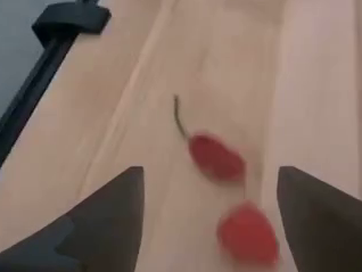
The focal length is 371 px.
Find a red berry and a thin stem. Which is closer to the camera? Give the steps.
Red berry: pixel (247, 233), depth ≈ 16.0 cm
Thin stem: pixel (176, 115), depth ≈ 21.9 cm
Comparison: 16.0 < 21.9
Closer: red berry
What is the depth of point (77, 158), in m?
0.212
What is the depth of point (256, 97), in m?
0.218
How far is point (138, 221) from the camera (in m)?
0.094
